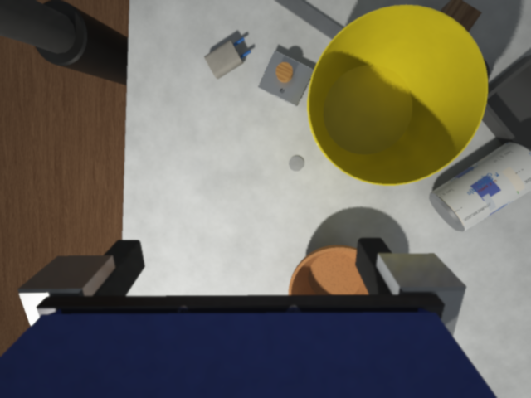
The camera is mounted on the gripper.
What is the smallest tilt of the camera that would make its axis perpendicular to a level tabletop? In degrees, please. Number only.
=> 13
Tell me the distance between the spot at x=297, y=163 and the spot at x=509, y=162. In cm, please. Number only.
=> 27.0
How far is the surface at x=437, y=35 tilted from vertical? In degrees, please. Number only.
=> 3
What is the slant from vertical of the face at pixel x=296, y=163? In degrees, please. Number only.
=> 90
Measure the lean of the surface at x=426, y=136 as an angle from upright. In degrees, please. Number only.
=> 15
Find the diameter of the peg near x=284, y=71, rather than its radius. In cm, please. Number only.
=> 2.3
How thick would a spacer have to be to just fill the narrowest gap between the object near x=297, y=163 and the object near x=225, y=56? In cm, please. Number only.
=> 15.4
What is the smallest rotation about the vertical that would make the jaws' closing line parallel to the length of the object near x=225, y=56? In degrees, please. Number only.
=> 28
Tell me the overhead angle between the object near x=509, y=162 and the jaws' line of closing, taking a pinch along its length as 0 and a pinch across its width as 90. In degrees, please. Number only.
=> 37
